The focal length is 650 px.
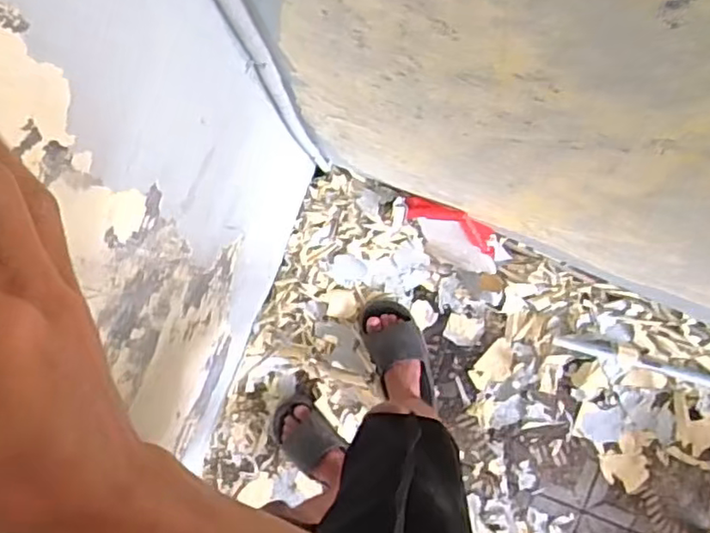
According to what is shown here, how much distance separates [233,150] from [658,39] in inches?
19.43

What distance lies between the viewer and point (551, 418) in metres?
1.330

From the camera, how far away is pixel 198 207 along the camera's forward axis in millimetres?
679

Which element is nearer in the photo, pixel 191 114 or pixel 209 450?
pixel 191 114

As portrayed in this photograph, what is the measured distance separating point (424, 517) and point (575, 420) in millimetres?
823

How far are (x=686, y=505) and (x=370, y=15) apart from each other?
1265mm

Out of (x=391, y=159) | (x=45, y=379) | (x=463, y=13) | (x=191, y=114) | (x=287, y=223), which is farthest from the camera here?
(x=287, y=223)

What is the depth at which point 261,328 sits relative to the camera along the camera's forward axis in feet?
4.349

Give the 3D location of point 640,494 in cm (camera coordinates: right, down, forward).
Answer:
(59.2, 47.3, 131.5)

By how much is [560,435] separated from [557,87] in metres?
1.056

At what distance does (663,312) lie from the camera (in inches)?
49.80

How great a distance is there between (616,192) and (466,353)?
781 mm

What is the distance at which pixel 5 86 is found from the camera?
32.1 cm

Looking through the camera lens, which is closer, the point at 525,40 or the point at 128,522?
the point at 128,522

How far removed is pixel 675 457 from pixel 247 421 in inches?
35.02

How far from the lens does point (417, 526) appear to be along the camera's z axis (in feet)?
1.978

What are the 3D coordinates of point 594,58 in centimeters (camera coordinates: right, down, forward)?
(14.0, -12.1, 37.2)

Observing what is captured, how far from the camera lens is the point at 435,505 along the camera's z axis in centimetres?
63.6

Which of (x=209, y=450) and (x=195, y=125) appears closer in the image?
(x=195, y=125)

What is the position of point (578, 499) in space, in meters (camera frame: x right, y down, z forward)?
(0.464, 0.484, 1.328)

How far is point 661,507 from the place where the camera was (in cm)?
130.1

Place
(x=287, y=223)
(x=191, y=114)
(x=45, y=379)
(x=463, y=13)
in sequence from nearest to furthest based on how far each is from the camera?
(x=45, y=379), (x=463, y=13), (x=191, y=114), (x=287, y=223)

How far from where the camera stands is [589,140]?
511mm
